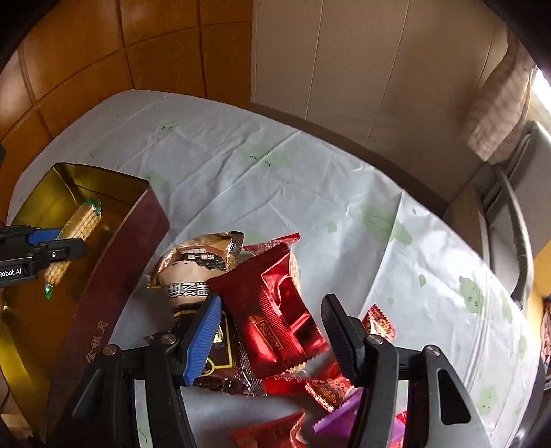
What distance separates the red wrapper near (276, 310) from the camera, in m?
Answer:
0.115 metres
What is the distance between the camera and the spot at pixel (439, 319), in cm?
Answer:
15.1 centimetres
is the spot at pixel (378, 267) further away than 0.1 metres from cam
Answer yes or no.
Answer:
Yes
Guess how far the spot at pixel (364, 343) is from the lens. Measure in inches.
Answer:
2.8 inches
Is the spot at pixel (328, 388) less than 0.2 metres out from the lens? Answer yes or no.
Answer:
Yes
